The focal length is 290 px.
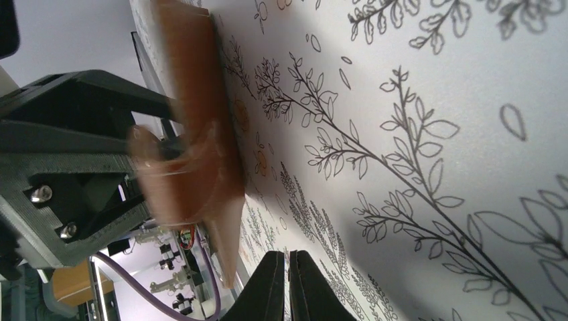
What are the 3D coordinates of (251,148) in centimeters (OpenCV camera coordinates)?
(-1.7, -0.7, 14.3)

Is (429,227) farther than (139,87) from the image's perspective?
No

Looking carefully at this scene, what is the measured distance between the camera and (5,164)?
102 mm

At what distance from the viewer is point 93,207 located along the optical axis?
13.9cm

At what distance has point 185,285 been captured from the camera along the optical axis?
3.04m

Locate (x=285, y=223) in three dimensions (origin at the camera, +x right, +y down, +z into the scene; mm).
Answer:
(0, 28, 135)

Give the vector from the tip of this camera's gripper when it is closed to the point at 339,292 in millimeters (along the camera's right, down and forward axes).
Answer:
(18, 15, 13)

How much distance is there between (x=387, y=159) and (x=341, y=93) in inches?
0.80

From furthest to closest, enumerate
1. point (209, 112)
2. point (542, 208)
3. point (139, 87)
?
1. point (139, 87)
2. point (209, 112)
3. point (542, 208)

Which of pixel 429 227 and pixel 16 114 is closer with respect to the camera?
pixel 429 227

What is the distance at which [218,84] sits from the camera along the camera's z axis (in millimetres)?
141

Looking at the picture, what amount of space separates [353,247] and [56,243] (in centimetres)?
12.6

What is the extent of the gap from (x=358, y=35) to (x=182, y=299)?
12.188 feet

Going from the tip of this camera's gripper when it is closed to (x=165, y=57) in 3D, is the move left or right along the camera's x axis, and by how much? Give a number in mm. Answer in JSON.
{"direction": "left", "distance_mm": 45}

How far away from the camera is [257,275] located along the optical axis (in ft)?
0.24

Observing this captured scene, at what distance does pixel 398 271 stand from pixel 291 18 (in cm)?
7.6

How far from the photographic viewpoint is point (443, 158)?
54mm

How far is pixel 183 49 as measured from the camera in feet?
0.36

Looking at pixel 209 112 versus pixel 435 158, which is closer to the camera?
pixel 435 158

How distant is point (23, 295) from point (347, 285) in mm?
5513

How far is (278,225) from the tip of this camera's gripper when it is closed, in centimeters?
4.9

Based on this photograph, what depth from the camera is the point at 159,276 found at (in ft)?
11.42

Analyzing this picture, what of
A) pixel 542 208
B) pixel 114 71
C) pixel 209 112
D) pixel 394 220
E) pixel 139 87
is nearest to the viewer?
pixel 542 208

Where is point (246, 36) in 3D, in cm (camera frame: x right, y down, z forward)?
(-1.5, -4.9, 11.0)

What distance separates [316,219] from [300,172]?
1.9 cm

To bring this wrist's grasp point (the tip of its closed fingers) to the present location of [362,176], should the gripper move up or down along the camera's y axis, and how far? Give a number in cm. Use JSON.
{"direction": "up", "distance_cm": 3.0}

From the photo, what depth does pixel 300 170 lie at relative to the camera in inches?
4.16
